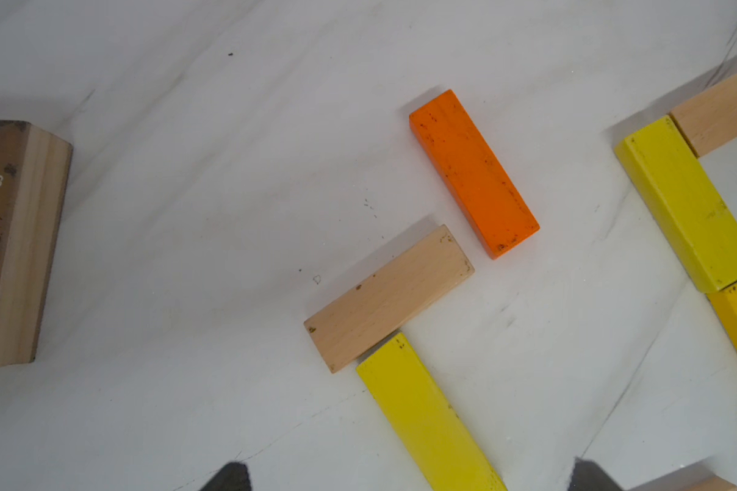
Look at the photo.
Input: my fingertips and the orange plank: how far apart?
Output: Looks like 159 millimeters.
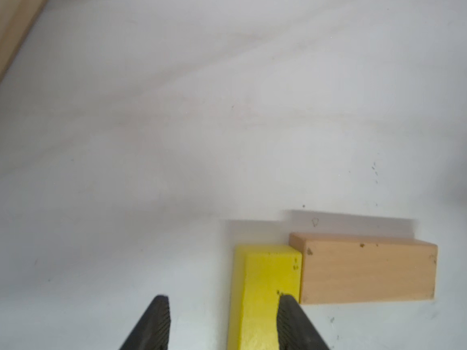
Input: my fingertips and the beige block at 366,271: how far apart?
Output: Looks like 83 millimeters.
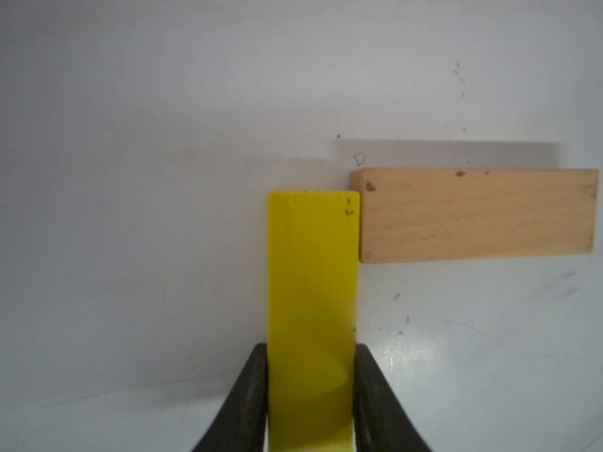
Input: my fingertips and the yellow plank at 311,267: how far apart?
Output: Looks like 38 millimeters.
